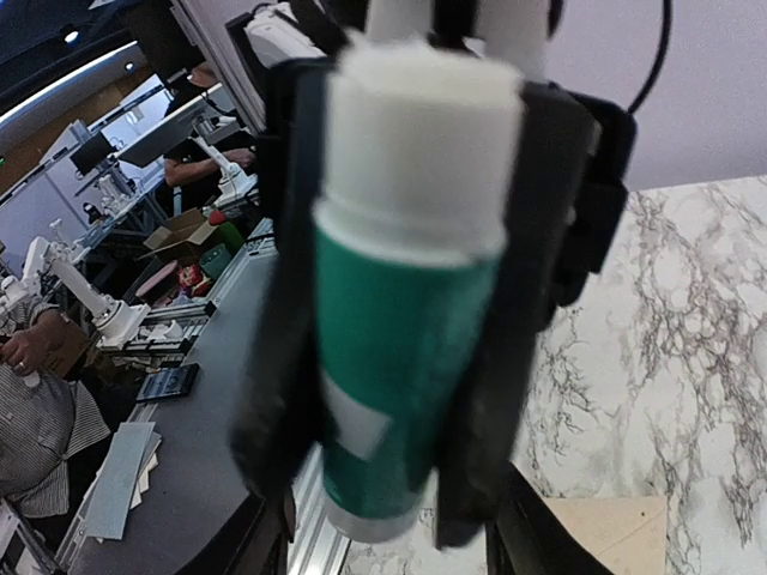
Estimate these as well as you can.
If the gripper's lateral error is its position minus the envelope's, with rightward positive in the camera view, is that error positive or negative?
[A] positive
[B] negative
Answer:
B
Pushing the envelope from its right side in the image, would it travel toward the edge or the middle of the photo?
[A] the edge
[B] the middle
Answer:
B
